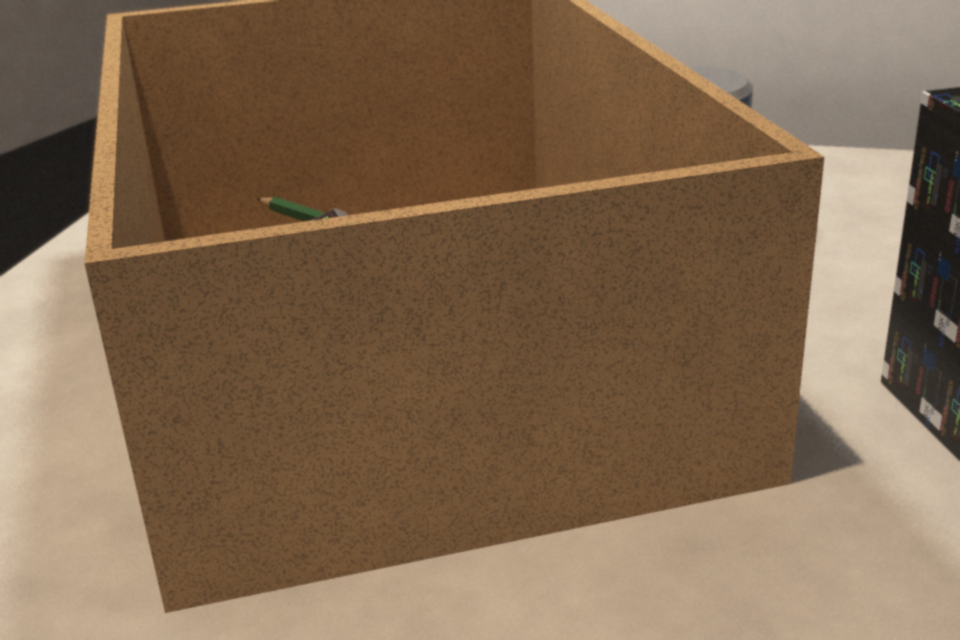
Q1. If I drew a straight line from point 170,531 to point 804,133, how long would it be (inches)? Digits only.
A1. 30.8

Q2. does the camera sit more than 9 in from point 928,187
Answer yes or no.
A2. Yes

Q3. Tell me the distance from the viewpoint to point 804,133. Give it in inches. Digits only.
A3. 42.6

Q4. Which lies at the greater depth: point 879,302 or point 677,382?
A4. point 879,302

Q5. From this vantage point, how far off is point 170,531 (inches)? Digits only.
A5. 19.2

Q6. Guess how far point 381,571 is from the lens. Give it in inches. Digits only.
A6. 20.6

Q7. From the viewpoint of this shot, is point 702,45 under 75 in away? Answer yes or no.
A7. Yes

